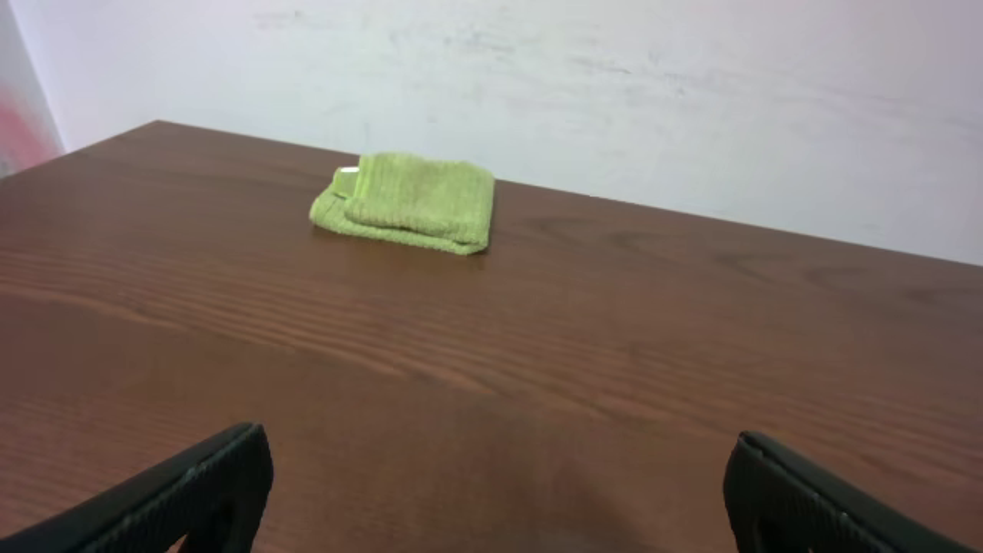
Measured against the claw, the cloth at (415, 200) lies left.
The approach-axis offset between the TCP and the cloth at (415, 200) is 16 in.
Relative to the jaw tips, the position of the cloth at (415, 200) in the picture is higher.
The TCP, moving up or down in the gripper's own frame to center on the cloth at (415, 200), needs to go 3 in down.
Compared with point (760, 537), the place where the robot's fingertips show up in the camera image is higher.
